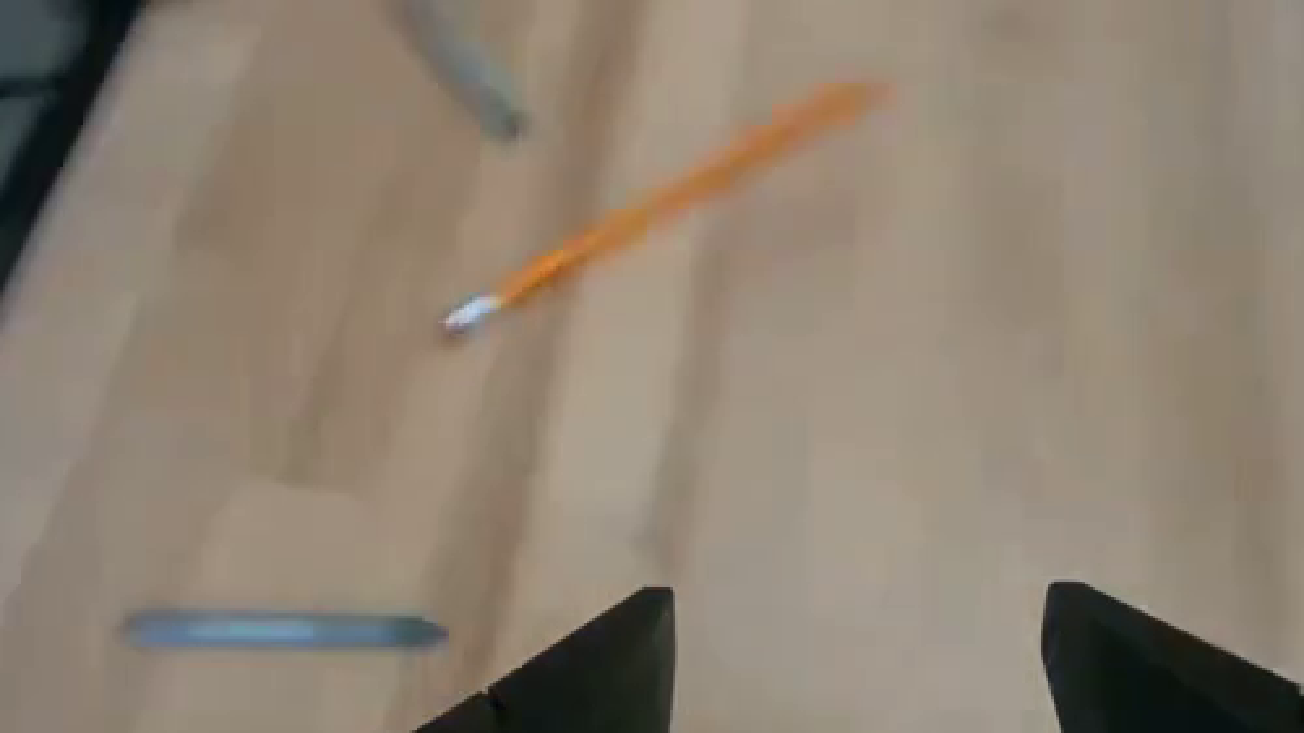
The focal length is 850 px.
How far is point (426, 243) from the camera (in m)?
0.285
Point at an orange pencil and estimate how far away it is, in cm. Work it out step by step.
Pixel: (838, 103)
Edges: (445, 323), (871, 86)
Apparent size = √((871 − 445)² + (323 − 86)²) = 487 px
Real size ≈ 17.7 cm
Distance = focal length × real size ÷ apparent size = 850 × 17.7 ÷ 487 = 30.9 cm
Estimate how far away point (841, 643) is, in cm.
24.5
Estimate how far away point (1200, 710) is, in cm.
7.3
